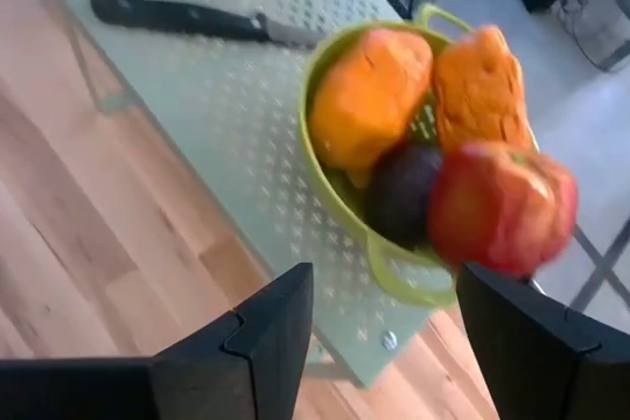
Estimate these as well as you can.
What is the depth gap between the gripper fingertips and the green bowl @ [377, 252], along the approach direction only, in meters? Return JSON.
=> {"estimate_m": 0.054}
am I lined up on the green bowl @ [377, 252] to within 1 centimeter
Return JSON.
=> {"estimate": false}
